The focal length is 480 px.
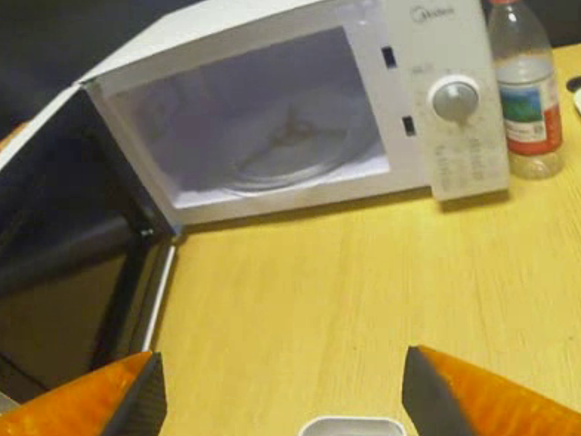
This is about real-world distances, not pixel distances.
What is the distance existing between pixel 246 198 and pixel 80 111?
206 millimetres

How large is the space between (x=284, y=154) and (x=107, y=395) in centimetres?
45.9

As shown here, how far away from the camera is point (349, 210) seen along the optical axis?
516mm

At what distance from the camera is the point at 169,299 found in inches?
20.40

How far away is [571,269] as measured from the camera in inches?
13.57

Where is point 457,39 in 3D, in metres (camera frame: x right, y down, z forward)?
(0.130, -0.155, 0.333)

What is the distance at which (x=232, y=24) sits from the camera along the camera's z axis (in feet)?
1.27

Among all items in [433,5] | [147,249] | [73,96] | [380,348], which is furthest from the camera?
[147,249]

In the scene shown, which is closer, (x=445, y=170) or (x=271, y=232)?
(x=445, y=170)

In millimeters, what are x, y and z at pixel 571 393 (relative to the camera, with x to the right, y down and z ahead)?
(187, 141, 267)

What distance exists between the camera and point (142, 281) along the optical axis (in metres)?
0.47

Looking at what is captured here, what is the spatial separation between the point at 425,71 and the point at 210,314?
32.6cm

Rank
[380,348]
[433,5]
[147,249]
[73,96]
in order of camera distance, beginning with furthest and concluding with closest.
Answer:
1. [147,249]
2. [73,96]
3. [380,348]
4. [433,5]

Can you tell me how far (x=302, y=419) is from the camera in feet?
1.10

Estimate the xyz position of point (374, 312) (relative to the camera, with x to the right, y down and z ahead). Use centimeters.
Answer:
(7.0, 9.1, 39.4)

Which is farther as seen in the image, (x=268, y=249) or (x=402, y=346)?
(x=268, y=249)

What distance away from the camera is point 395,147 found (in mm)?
447

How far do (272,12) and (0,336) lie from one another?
1.156 ft

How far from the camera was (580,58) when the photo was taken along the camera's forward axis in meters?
0.58

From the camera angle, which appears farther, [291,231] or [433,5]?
[291,231]

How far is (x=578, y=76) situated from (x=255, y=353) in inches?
22.39

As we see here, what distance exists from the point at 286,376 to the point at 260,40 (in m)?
0.32

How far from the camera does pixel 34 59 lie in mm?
903
